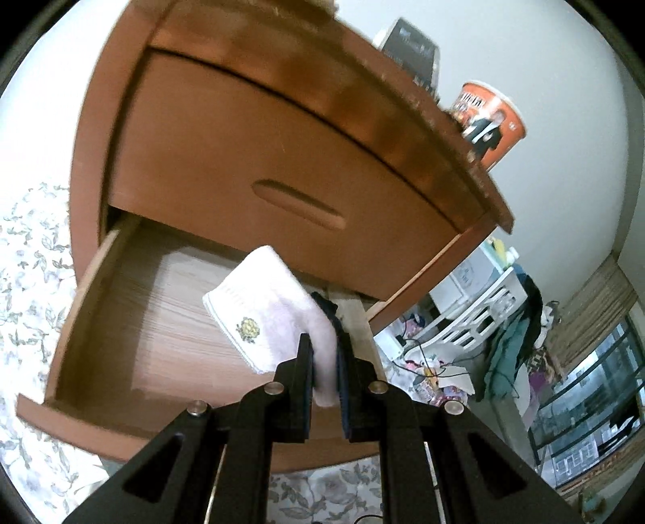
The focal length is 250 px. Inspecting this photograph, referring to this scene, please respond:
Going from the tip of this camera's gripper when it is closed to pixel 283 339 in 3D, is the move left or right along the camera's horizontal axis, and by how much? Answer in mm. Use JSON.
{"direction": "left", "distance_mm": 22}

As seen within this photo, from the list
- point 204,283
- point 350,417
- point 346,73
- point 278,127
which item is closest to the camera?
point 350,417

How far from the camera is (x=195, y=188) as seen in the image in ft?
0.60

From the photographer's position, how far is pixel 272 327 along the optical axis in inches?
5.65

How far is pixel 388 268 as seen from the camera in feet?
1.00

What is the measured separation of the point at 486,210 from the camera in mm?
248

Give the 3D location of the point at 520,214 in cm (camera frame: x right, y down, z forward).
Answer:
(84.9, -26.6, 77.9)

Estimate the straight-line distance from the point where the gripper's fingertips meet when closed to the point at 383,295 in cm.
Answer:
23.2

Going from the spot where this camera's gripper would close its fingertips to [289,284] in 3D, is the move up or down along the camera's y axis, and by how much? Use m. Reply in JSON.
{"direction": "up", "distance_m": 0.030}

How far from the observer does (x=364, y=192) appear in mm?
220

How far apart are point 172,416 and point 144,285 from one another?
0.512ft

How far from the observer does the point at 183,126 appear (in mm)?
141

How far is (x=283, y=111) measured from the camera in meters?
0.15

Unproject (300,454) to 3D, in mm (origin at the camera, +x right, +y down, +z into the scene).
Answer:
(-15, 129, 147)

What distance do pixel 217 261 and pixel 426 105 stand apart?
1.074 feet

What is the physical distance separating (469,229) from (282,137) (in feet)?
0.82

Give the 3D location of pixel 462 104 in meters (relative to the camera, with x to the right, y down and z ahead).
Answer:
(0.177, -0.217, 0.215)

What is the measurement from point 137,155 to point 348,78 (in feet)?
0.58

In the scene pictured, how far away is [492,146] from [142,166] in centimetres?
36.9

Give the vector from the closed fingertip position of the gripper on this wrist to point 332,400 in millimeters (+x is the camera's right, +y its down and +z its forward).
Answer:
(6, 26, -20)

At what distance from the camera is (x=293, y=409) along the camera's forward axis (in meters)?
0.07

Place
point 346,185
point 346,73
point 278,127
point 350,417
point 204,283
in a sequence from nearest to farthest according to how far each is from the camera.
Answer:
1. point 350,417
2. point 346,73
3. point 278,127
4. point 346,185
5. point 204,283

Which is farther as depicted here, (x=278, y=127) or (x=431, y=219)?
(x=431, y=219)

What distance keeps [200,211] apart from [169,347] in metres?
0.15

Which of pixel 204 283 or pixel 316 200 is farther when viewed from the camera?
pixel 204 283

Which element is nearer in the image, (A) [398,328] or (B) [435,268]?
(B) [435,268]

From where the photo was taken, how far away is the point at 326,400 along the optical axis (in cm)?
11.1
